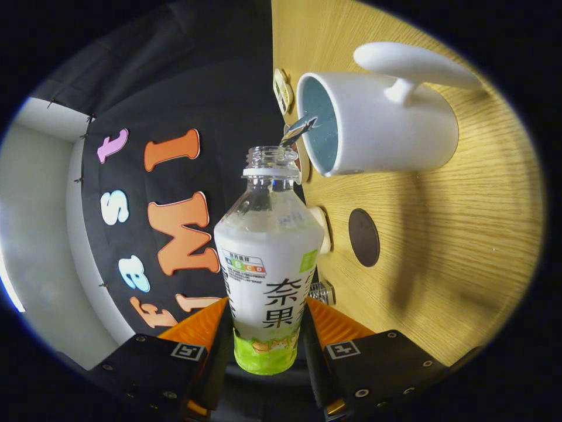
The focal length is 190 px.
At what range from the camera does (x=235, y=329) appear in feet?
0.356

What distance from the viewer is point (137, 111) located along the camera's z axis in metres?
0.694

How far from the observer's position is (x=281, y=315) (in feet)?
0.311

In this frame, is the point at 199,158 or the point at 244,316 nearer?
the point at 244,316

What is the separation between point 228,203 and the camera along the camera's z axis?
701 mm

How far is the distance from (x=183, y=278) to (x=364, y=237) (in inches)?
29.92

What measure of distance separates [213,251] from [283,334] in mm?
666

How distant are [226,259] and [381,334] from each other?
0.093 metres

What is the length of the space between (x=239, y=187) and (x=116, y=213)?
680 millimetres

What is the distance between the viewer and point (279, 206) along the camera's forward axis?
0.092 meters

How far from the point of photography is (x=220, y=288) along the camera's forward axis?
710 mm

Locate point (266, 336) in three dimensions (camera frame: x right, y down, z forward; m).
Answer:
(-0.008, 0.092, 0.098)

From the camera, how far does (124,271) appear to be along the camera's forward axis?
2.367 feet

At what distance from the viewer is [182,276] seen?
2.330 ft

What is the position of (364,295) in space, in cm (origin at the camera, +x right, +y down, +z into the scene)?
(15.6, 17.3, 29.5)

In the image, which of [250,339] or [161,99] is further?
[161,99]

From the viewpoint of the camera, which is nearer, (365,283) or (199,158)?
(365,283)
